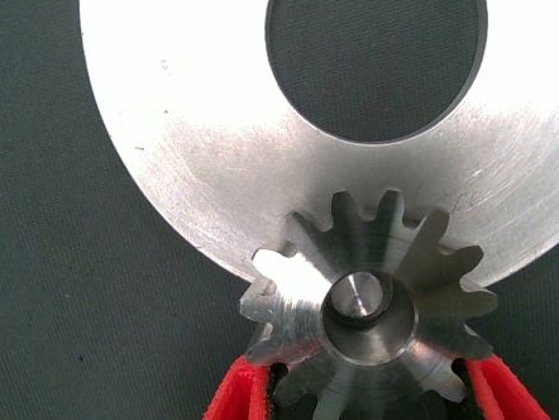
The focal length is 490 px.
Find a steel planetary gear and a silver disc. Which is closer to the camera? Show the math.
Steel planetary gear: at (362, 304), depth ≈ 8.6 cm
Silver disc: at (548, 123), depth ≈ 11.4 cm
Depths: 8.6 < 11.4
Closer to the camera: steel planetary gear
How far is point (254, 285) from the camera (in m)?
0.087
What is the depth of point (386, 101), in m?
0.121
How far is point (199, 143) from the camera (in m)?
0.118
